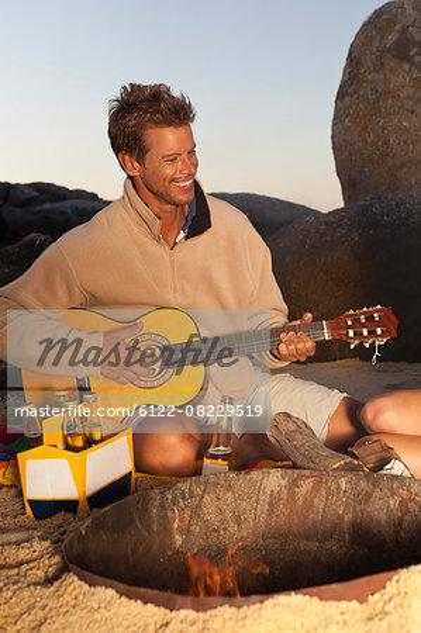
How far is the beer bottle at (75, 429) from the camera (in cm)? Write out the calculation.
Opposite edges: (69, 399), (77, 451)
Real size ≈ 21.8 cm
Size in the image = sqrt((77 - 69)^2 + (451 - 399)^2) = 53 px
Focal length ≈ 600 px
Depth = focal length * real size / size in the image = 600 * 21.8 / 53 = 246.8 cm
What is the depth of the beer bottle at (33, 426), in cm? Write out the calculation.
Opposite edges: (30, 403), (34, 446)
Real size ≈ 19.8 cm
Size in the image = sqrt((34 - 30)^2 + (446 - 403)^2) = 43 px
Depth = focal length * real size / size in the image = 600 * 19.8 / 43 = 276.3 cm
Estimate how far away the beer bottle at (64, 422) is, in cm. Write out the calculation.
Opposite edges: (62, 390), (67, 448)
Real size ≈ 24.6 cm
Size in the image = sqrt((67 - 62)^2 + (448 - 390)^2) = 58 px
Depth = focal length * real size / size in the image = 600 * 24.6 / 58 = 254.5 cm
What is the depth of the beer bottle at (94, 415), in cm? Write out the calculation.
Opposite edges: (89, 392), (96, 444)
Real size ≈ 22.2 cm
Size in the image = sqrt((96 - 89)^2 + (444 - 392)^2) = 52 px
Depth = focal length * real size / size in the image = 600 * 22.2 / 52 = 256.2 cm
